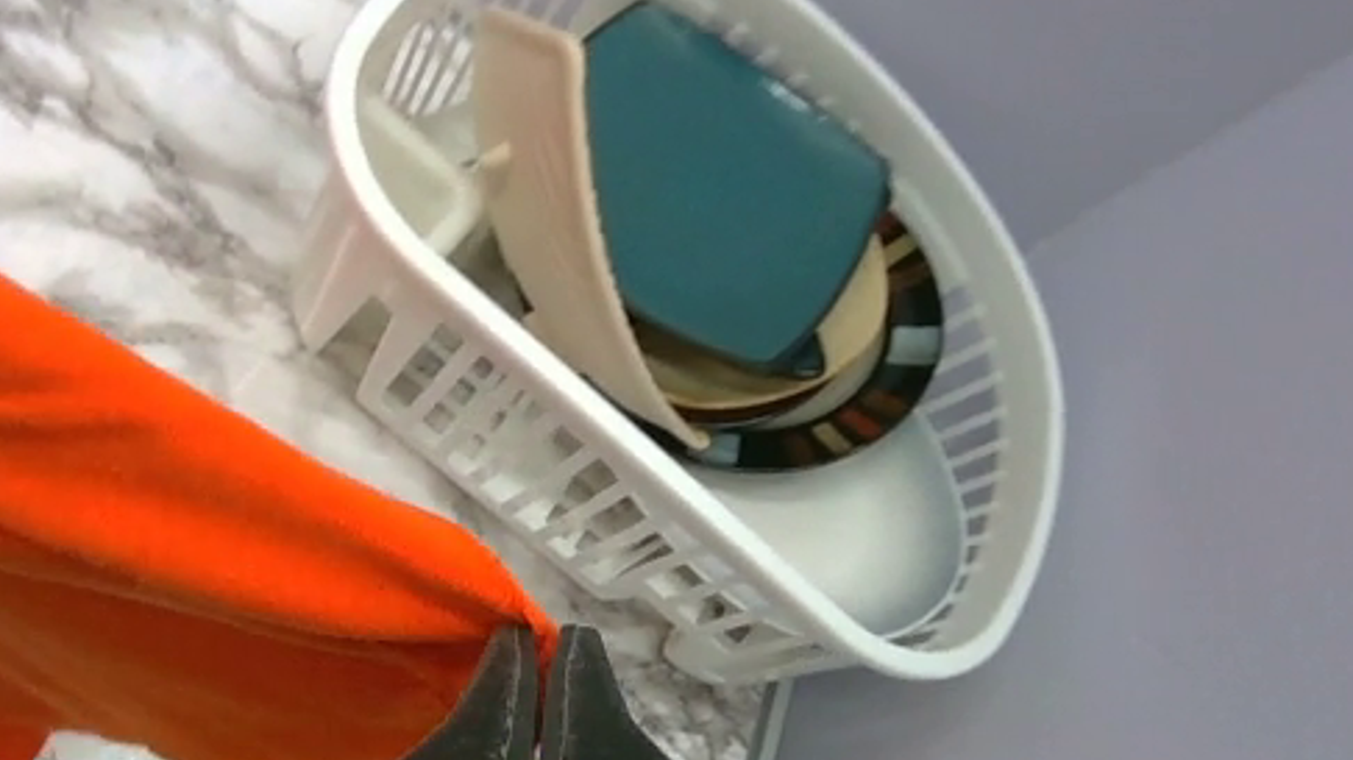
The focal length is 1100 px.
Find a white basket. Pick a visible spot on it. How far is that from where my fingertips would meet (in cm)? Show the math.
Where the fingertips would meet: at (553, 651), depth ≈ 14.9 cm
White basket: at (457, 377), depth ≈ 47.9 cm
Forward = object depth − fingertip depth = 47.9 − 14.9 = 33.0 cm
Right of the fingertips ≈ -5.5 cm
Down from the fingertips ≈ -7.6 cm
Straight-line distance = √(forward² + right² + down²) = √(33.0² + (-5.5)² + (-7.6)²) = 34.3 cm
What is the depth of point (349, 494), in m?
0.147
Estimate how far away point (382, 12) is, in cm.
44.2
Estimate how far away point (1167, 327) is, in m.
0.591
